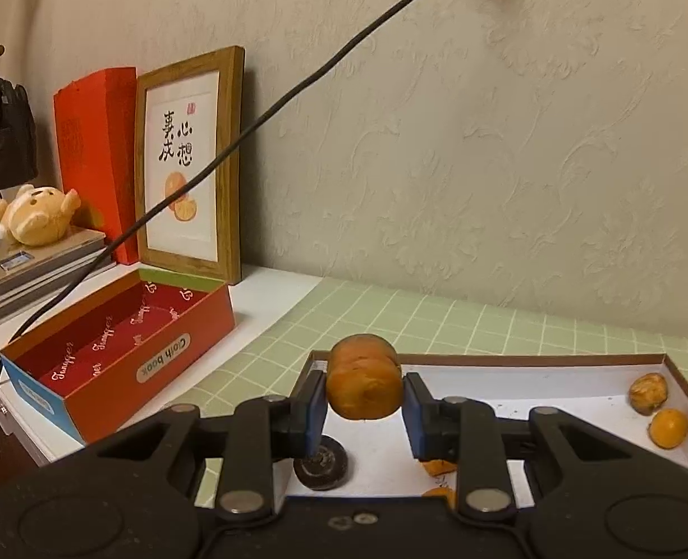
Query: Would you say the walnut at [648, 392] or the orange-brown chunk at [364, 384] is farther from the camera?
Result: the walnut
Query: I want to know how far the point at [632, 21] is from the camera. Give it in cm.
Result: 31.0 cm
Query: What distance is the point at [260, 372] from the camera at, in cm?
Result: 40.3 cm
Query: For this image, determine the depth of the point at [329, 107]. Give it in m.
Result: 0.530 m
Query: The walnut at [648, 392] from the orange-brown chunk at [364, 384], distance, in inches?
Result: 11.8 in
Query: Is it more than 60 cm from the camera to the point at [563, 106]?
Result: no
